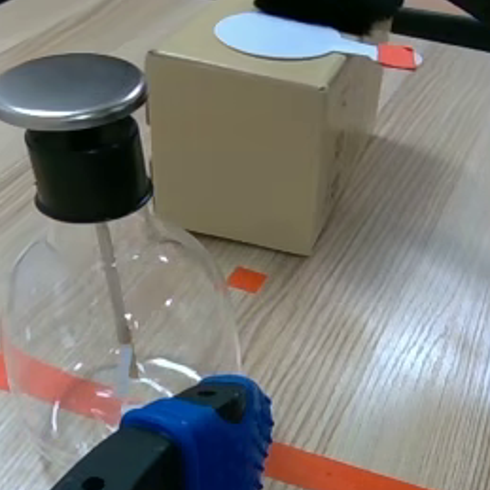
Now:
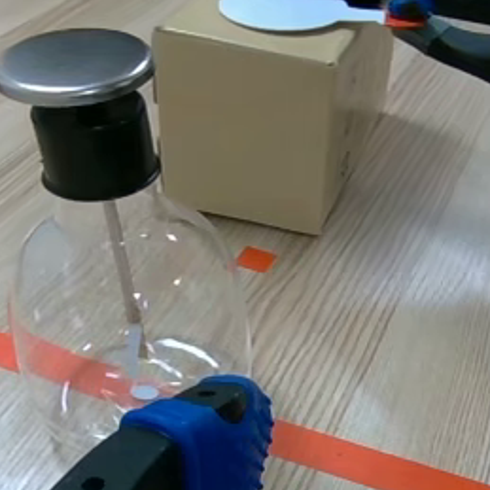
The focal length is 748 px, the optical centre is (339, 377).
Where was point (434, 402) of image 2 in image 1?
[422, 421]
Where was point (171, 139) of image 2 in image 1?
[162, 159]
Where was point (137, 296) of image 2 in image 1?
[128, 316]
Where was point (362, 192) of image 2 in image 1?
[352, 213]
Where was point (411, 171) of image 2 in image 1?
[400, 192]
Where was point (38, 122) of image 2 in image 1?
[32, 145]
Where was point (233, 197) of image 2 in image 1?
[224, 218]
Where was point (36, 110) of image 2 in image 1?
[30, 134]
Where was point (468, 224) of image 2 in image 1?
[456, 245]
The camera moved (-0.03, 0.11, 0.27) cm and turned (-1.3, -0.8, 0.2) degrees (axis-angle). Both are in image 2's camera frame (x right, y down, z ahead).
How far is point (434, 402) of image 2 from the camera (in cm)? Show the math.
Match in image 1: (422, 421)
Lens distortion: small
Corrected for the turn = (422, 421) rotated by (1.3, 0.8, -0.2) degrees = (433, 404)
Disparity in y = 404 - 402 = 2 px, too small to triangulate
Depth by eye ~ 35.0 cm
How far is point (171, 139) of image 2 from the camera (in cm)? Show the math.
Match in image 1: (162, 159)
Lens distortion: small
Corrected for the turn = (162, 159) rotated by (1.3, 0.8, -0.2) degrees = (171, 142)
Disparity in y = 142 - 139 = 3 px, too small to triangulate
Depth by eye ~ 41.5 cm
